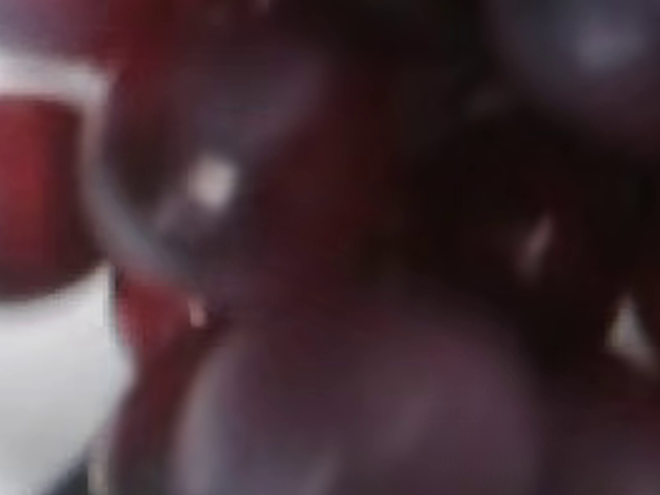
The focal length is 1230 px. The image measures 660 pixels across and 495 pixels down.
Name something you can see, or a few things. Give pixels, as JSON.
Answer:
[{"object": "grape", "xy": [455, 121]}]

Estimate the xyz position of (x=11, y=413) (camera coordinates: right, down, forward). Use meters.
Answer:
(-0.033, 0.017, 0.136)

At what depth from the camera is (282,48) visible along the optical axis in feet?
0.261

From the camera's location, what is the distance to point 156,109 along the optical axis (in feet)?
0.265

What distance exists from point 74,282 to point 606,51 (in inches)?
2.16

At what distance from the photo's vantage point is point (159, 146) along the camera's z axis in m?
0.081

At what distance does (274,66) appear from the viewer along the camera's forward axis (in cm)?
7.9

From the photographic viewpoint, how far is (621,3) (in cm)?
7.2

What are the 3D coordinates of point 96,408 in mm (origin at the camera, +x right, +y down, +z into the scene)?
(-24, 17, 136)

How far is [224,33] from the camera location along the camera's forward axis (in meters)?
0.080

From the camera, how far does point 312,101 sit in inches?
3.12

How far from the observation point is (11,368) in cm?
13.4
